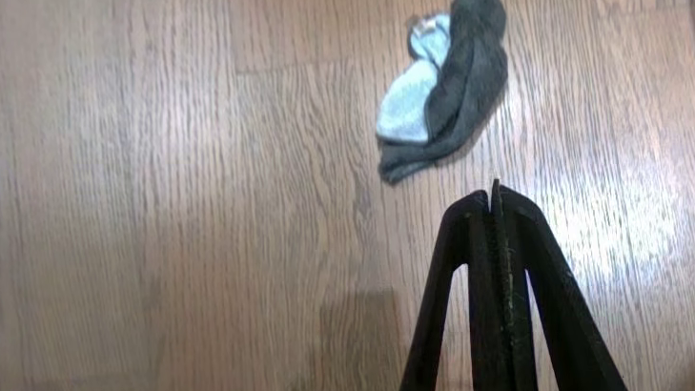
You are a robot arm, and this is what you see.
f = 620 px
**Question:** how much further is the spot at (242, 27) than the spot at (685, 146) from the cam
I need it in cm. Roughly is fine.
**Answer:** ~11 centimeters

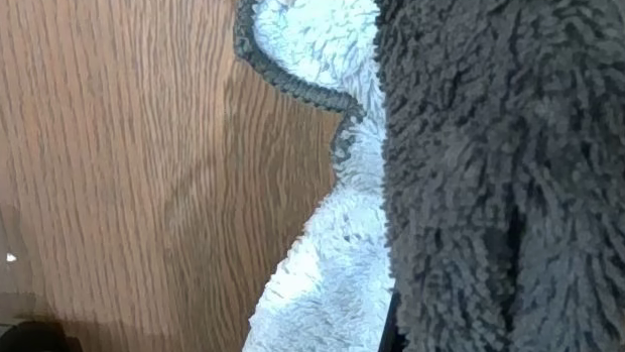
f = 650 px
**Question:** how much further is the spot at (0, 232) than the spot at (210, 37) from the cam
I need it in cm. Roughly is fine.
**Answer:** ~8 centimeters

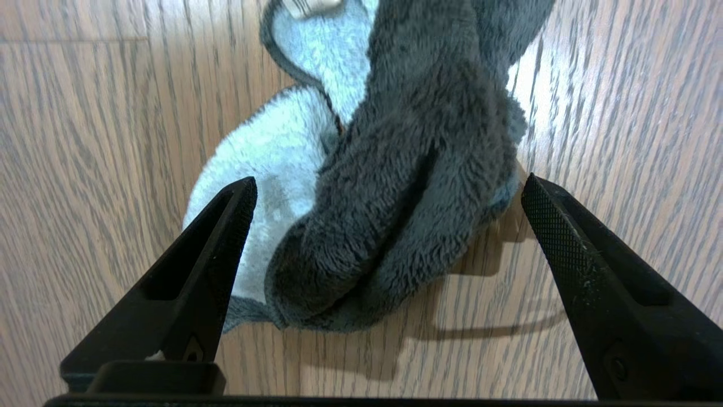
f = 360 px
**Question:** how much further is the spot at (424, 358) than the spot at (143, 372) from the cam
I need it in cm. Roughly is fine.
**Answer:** ~15 centimeters

